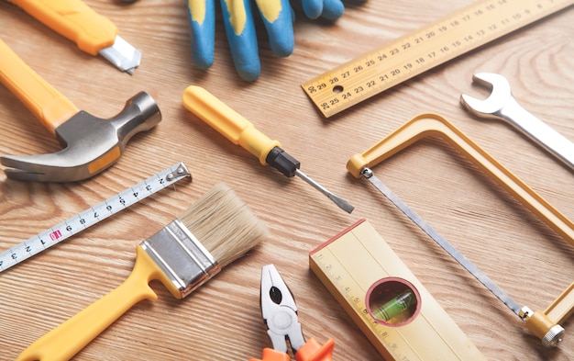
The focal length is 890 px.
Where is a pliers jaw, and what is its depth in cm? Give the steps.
Location: (280, 311)
Edge pixels: (267, 265), (293, 354)
Apparent size = √((293 - 267)² + (354 - 265)²) = 93 px
Real size ≈ 5.8 cm
Distance = focal length × real size / apparent size = 890 × 5.8 / 93 = 55.5 cm
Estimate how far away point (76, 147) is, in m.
0.61
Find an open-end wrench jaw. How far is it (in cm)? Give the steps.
Location: (492, 99)
Edge pixels: (473, 113), (505, 78)
Apparent size = √((505 - 473)² + (113 - 78)²) = 47 px
Real size ≈ 3.5 cm
Distance = focal length × real size / apparent size = 890 × 3.5 / 47 = 66.3 cm
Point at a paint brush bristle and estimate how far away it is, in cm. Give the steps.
Location: (224, 224)
Edge pixels: (194, 202), (254, 246)
Apparent size = √((254 - 194)² + (246 - 202)²) = 74 px
Real size ≈ 4.9 cm
Distance = focal length × real size / apparent size = 890 × 4.9 / 74 = 58.9 cm
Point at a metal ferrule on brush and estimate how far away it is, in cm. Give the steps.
Location: (181, 257)
Edge pixels: (157, 232), (204, 281)
Apparent size = √((204 - 157)² + (281 - 232)²) = 68 px
Real size ≈ 4.4 cm
Distance = focal length × real size / apparent size = 890 × 4.4 / 68 = 57.6 cm
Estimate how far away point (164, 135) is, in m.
0.65
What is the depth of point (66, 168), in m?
0.60
